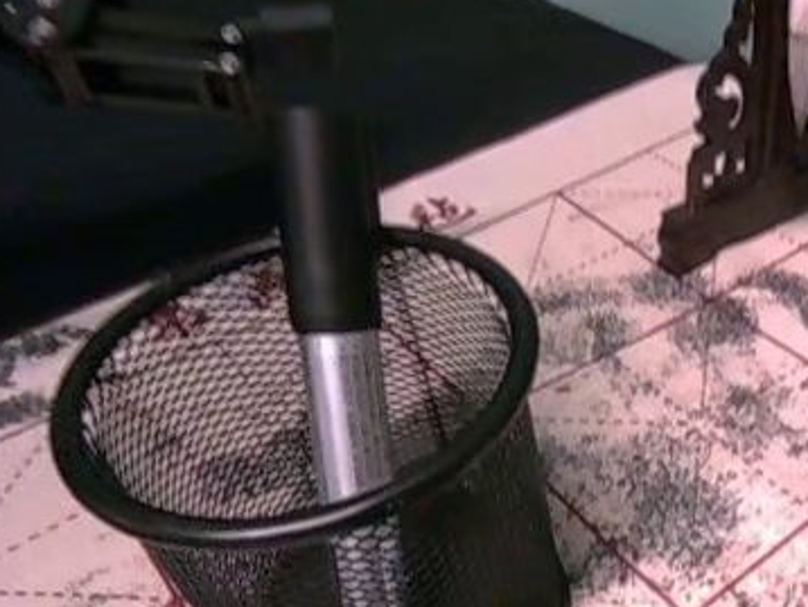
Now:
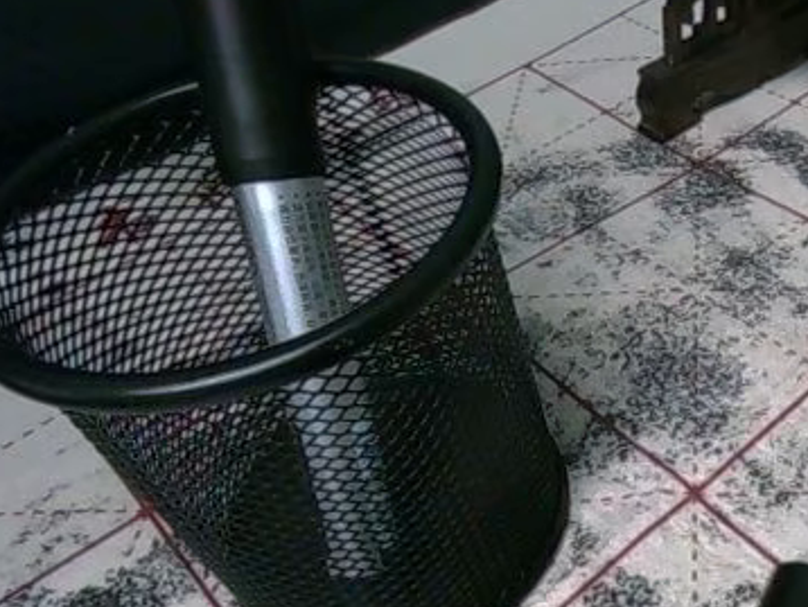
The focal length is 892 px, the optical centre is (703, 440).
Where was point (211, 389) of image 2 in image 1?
[275, 536]
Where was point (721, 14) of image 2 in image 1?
[740, 167]
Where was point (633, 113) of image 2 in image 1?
[653, 247]
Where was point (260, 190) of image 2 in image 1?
[325, 342]
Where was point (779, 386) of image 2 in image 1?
[771, 523]
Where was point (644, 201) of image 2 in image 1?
[658, 334]
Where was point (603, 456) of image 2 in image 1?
[604, 579]
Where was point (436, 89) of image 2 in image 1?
[485, 262]
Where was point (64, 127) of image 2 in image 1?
[130, 223]
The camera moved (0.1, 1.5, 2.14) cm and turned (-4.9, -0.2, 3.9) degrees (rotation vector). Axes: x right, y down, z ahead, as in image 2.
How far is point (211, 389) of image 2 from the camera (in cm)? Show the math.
In image 1: (275, 536)
Lens distortion: small
Without the rotation = (275, 536) rotated by (4.9, 0.2, -3.9) degrees = (287, 488)
Disparity in y = 488 - 389 = 99 px
Pixels from centre = 488 - 440 = 48 px
Depth = (focal length * move down - pixels from centre * move ahead) / disparity = (892 * 1.5 - 48 * 2.14) / 99 = (1338 - 102.72) / 99 = 1235.28 / 99 = 12.5 cm
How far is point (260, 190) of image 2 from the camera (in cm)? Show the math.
In image 1: (325, 342)
Lens distortion: small
Without the rotation = (325, 342) rotated by (4.9, 0.2, -3.9) degrees = (316, 290)
Disparity in y = 290 - 190 = 100 px
Pixels from centre = 290 - 440 = -150 px
Depth = (focal length * move down - pixels from centre * move ahead) / disparity = (892 * 1.5 - (-150) * 2.14) / 100 = (1338 - (-321)) / 100 = 1659 / 100 = 16.6 cm
